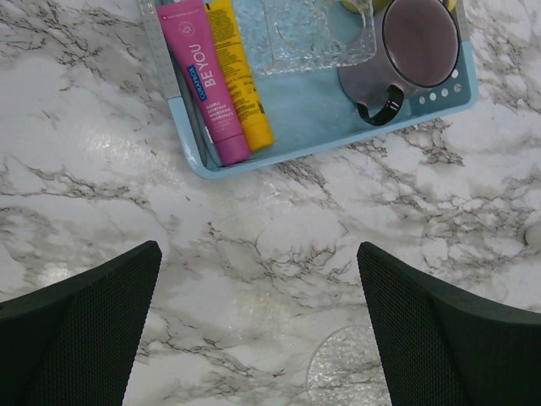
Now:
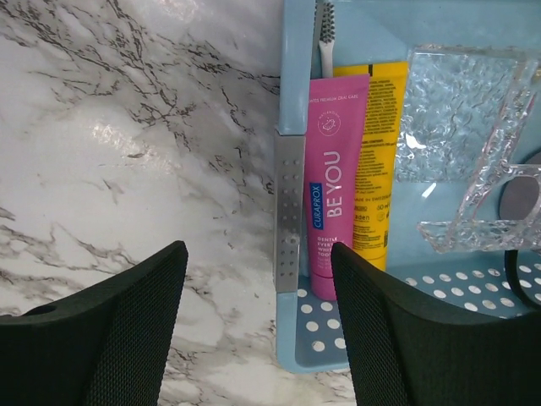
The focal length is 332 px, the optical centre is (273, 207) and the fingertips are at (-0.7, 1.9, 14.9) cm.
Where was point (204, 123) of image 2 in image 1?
[110, 59]
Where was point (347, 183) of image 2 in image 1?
[211, 61]
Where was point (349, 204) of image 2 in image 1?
[218, 76]
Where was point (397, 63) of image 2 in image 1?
[223, 0]
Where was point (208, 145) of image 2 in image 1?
[116, 74]
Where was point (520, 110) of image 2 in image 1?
out of view
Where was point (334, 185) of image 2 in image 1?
[202, 63]
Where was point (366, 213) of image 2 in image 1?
[237, 89]
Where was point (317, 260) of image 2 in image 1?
[213, 126]
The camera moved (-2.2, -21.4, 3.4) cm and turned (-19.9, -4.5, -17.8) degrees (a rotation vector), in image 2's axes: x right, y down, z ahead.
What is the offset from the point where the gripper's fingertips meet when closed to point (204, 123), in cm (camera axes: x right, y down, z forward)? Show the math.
In image 1: (110, 59)
Lens distortion: small
Without the rotation = (110, 59) rotated by (19.9, 4.5, 17.8) degrees = (185, -158)
Shift in y = -158 − 123 = -281 px
Pixels from centre = -158 − 207 = -365 px
Depth = (focal length × move down − pixels from centre × move ahead) ÷ shift = (332 × (-21.4) − (-365) × 3.4) ÷ (-281) = (-7104.8 − (-1241)) ÷ (-281) = -5863.8 ÷ (-281) = 20.9 cm
Right of the camera = (x − centre x) × depth ÷ focal length = (204 − 273) × 20.9 ÷ 332 = -4.3 cm
Down from the camera = (y − centre y) × depth ÷ focal length = (123 − 207) × 20.9 ÷ 332 = -5.3 cm
Offset = (right, down, depth) − fingertips = (-4.3, -5.3, 20.9) − (-0.7, 1.9, 14.9) = (-3.6, -7.2, 6.0) cm
Would the fingertips close on that exact spot? no
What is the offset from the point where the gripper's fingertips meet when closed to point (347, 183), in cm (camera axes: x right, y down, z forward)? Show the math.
In image 1: (211, 61)
Lens distortion: small
Without the rotation = (211, 61) rotated by (19.9, 4.5, 17.8) degrees = (305, -118)
Shift in y = -118 − 183 = -301 px
Pixels from centre = -118 − 207 = -325 px
Depth = (focal length × move down − pixels from centre × move ahead) ÷ shift = (332 × (-21.4) − (-325) × 3.4) ÷ (-301) = (-7104.8 − (-1105)) ÷ (-301) = -5999.8 ÷ (-301) = 19.9 cm
Right of the camera = (x − centre x) × depth ÷ focal length = (347 − 273) × 19.9 ÷ 332 = 4.4 cm
Down from the camera = (y − centre y) × depth ÷ focal length = (183 − 207) × 19.9 ÷ 332 = -1.4 cm
Offset = (right, down, depth) − fingertips = (4.4, -1.4, 19.9) − (-0.7, 1.9, 14.9) = (5.1, -3.3, 5.0) cm
Would the fingertips close on that exact spot? no
